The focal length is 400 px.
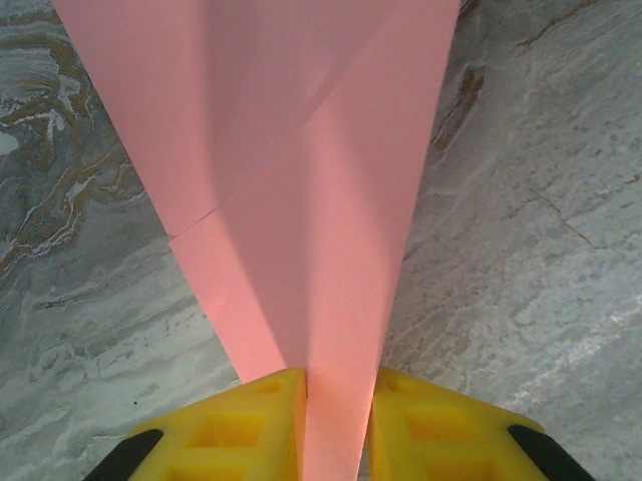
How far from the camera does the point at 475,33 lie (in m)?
0.104

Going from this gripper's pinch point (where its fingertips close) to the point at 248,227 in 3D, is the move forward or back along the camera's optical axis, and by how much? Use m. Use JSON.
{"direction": "forward", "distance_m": 0.017}

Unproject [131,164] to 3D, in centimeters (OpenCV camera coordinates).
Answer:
(-5.9, -2.3, 11.9)

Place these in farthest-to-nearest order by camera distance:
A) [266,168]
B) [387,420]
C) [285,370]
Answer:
[266,168], [285,370], [387,420]

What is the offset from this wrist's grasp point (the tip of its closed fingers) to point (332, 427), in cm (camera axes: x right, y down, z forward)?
(0.0, 1.0, 0.1)

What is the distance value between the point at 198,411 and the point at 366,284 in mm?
51

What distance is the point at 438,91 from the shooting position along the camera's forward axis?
104mm

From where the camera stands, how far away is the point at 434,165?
10.5 cm

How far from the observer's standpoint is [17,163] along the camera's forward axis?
0.410 ft

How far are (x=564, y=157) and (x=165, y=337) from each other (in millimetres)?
120

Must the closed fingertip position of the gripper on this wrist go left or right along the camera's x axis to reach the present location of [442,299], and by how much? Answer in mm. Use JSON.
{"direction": "right", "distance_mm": 29}

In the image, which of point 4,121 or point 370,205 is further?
point 4,121

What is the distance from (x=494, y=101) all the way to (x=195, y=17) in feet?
0.288

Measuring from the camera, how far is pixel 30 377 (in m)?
0.122

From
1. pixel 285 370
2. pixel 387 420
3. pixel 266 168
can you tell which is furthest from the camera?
pixel 266 168

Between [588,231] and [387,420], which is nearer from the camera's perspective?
[387,420]

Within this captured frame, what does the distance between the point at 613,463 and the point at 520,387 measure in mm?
28

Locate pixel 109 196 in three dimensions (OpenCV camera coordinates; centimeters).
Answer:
(-6.6, -1.4, 11.9)

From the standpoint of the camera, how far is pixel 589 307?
98 mm

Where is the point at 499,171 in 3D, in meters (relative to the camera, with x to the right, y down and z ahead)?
(0.045, -0.018, 0.102)

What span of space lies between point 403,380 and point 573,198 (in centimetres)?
6.4

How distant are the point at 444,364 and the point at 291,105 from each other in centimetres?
8.0

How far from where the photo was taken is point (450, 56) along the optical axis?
4.11 inches

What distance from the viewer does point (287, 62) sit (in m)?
0.108

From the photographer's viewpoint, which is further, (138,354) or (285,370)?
(138,354)

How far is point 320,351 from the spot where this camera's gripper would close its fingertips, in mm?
9

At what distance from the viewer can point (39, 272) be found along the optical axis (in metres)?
0.122
